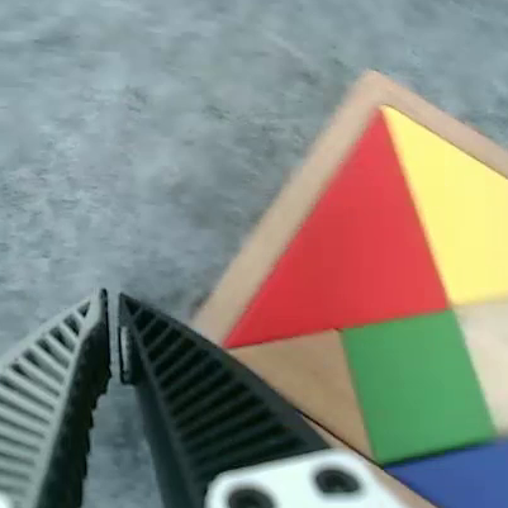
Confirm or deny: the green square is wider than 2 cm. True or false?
True
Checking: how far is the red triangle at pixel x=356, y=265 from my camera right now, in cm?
It's about 16.5 cm away.
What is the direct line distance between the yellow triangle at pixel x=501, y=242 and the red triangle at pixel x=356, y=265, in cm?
approx 4.5 cm
